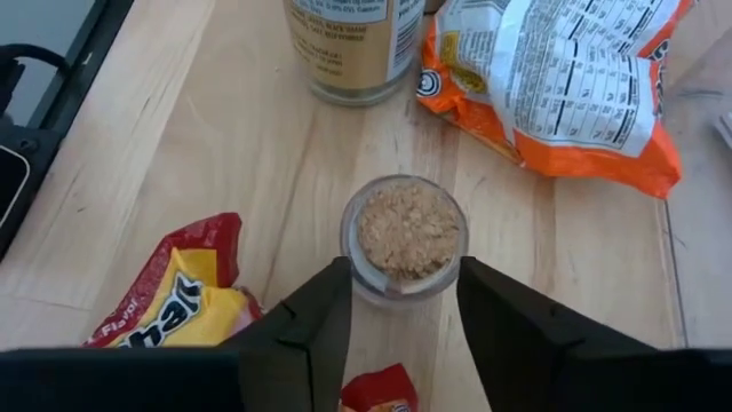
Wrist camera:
**Check whether the end effector's approach axis comes within 0.024 meters of the red ramen packet located at [380, 390]. True or false?**
false

